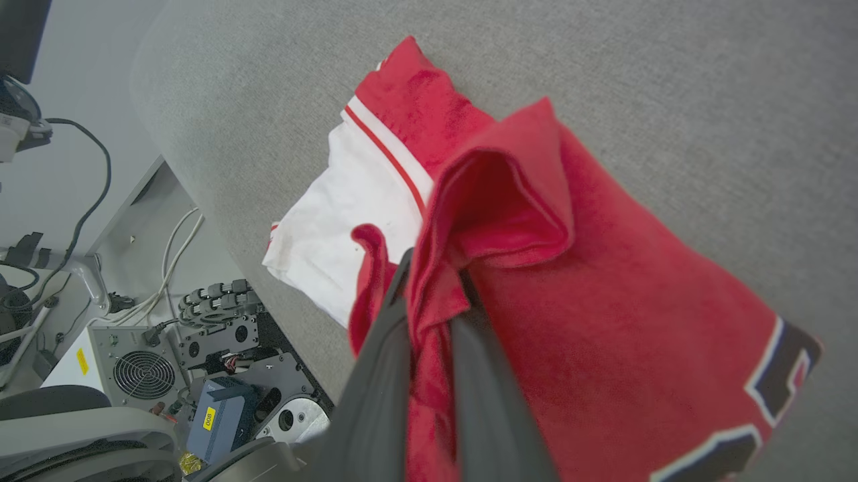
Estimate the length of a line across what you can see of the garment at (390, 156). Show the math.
True span ≈ 16.2 cm
Opposite edges: (303, 291), (445, 73)
Apparent span = √((445 − 303)² + (291 − 73)²) = 260 px
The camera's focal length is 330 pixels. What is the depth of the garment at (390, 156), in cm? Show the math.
Distance = focal length × true span / apparent span = 330 × 16.2 / 260 = 20.6 cm
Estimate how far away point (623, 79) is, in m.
0.17
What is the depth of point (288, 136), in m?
0.26
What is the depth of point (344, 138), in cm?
20.8
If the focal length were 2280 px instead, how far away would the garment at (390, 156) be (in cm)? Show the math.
Distance = focal length × true span / apparent span = 2280 × 16.2 / 260 = 142.1 cm
